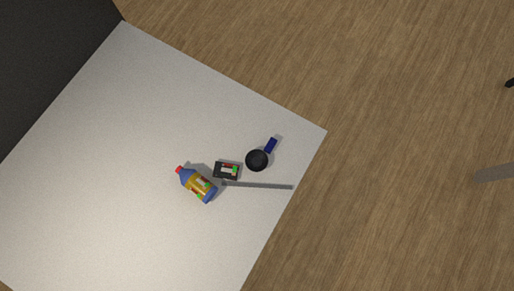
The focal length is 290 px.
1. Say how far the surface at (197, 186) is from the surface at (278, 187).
282 mm.
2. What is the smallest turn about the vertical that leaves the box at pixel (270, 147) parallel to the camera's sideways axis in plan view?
60 degrees.
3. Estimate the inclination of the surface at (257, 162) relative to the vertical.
89 degrees.
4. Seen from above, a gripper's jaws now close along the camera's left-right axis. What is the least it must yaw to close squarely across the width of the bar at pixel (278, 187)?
86 degrees.
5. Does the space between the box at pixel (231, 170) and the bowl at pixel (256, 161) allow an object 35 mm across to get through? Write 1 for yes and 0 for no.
0
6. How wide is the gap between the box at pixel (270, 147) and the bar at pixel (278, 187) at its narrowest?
111 mm.
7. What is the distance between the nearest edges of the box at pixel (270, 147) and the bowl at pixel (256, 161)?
7 mm.
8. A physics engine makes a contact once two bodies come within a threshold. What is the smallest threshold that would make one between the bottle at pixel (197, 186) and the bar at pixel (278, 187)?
21 mm.
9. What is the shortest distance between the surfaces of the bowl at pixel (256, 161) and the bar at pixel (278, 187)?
42 mm.
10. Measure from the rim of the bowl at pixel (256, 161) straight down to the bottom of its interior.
21 mm.
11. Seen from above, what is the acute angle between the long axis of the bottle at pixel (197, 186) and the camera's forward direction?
52 degrees.
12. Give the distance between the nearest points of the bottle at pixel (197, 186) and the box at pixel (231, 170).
21 mm.
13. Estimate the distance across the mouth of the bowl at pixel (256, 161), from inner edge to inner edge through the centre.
81 mm.
